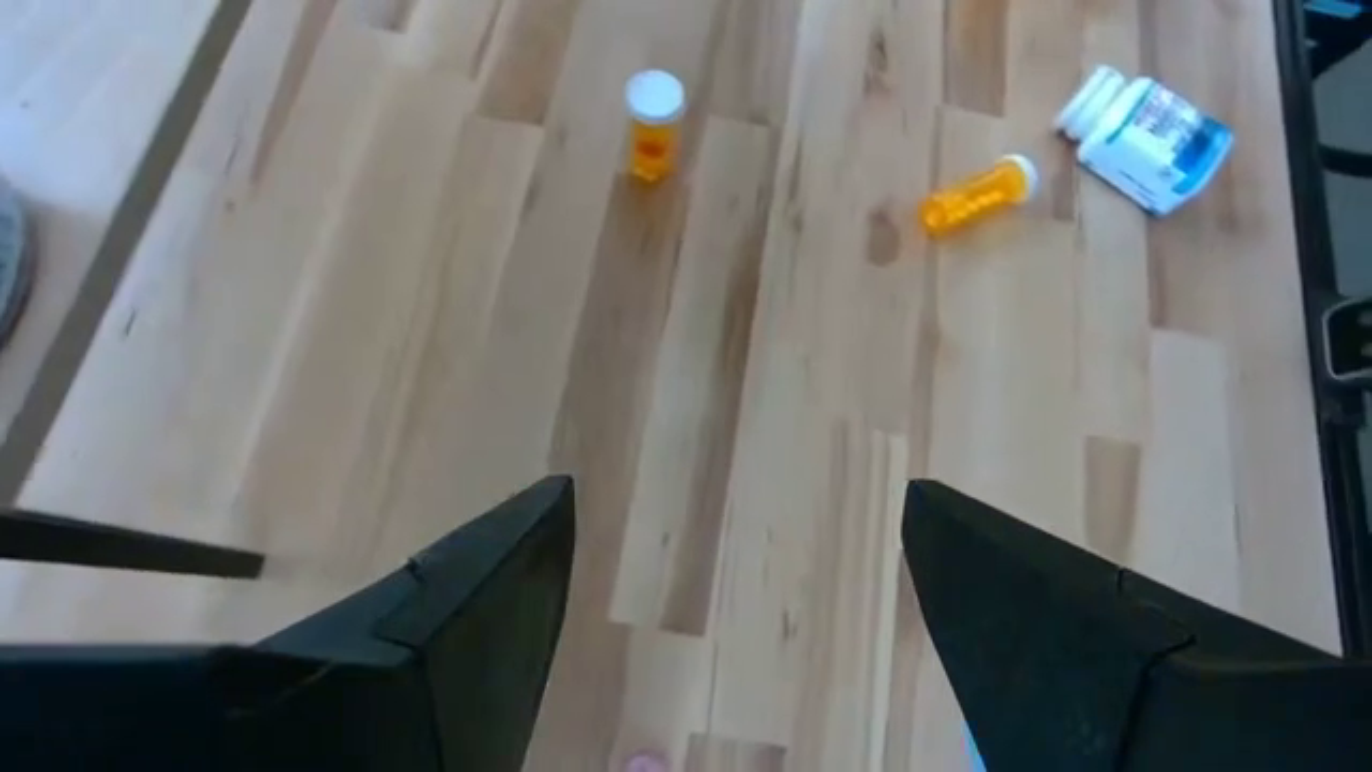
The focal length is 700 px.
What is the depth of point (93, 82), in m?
0.366
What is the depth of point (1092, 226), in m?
0.400
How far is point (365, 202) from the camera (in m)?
0.363
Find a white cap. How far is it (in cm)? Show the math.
Pixel: (654, 93)
Edge pixels: (627, 96), (684, 96)
Apparent size = 684 - 627 = 57 px
True size ≈ 2.7 cm
Depth = focal length × true size / apparent size = 700 × 2.7 / 57 = 33.2 cm
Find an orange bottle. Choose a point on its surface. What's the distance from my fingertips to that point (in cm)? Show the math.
Where the fingertips would meet: pixel (755, 513), depth ≈ 11.0 cm
Orange bottle: pixel (959, 204), depth ≈ 37.9 cm
Ahead = object depth - fingertip depth = 37.9 - 11.0 = 26.9 cm
Right of the fingertips ≈ 13.7 cm
Down from the fingertips ≈ -12.1 cm
Straight-line distance = √(ahead² + right² + down²) = √(26.9² + 13.7² + (-12.1)²) = 32.5 cm
